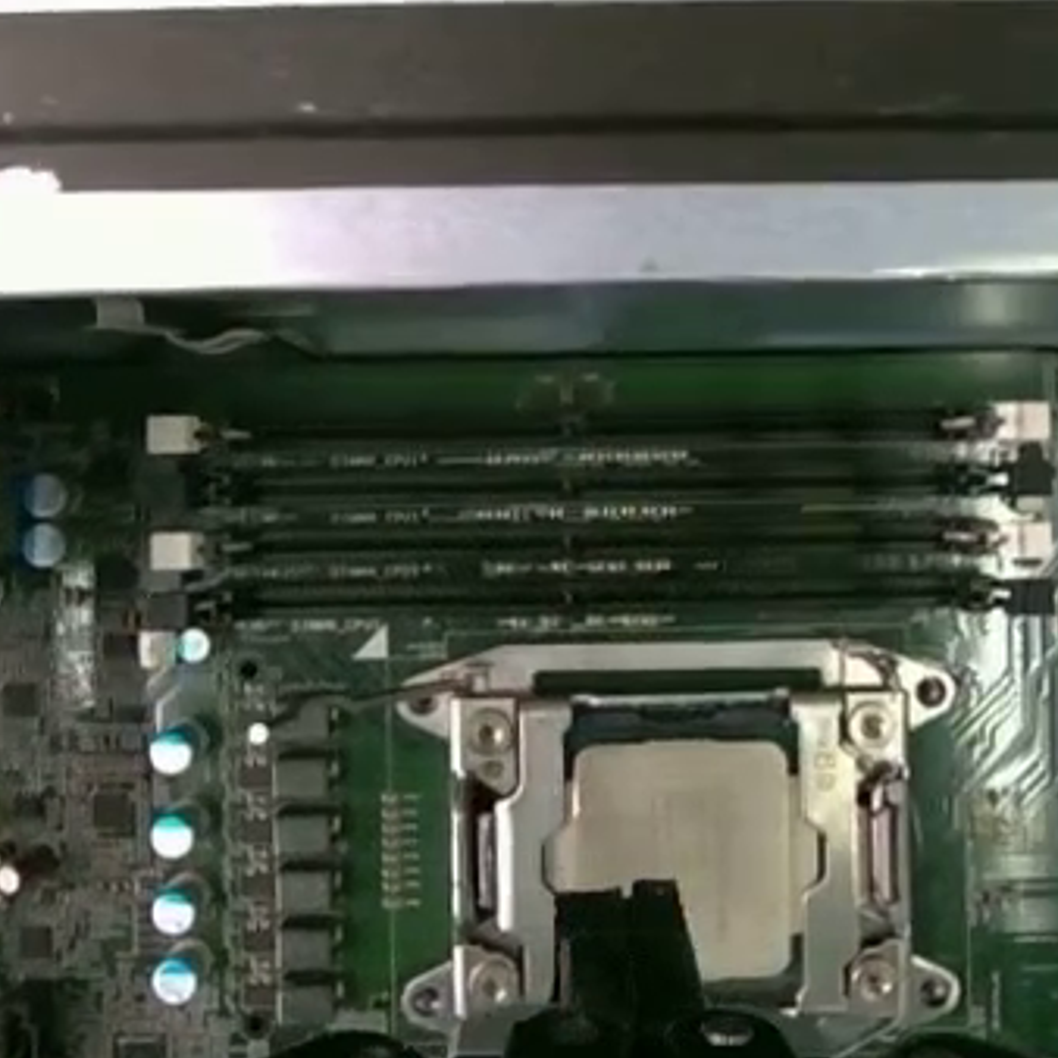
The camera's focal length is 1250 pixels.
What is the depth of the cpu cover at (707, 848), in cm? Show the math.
True size ≈ 8.2 cm
Opposite edges: (453, 851), (910, 846)
Size in the image = √((910 - 453)² + (851 - 846)²) = 457 px
Depth = focal length × true size / size in the image = 1250 × 8.2 / 457 = 22.4 cm
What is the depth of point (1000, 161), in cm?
8.1
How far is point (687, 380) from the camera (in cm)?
22.9
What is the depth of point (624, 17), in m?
0.080
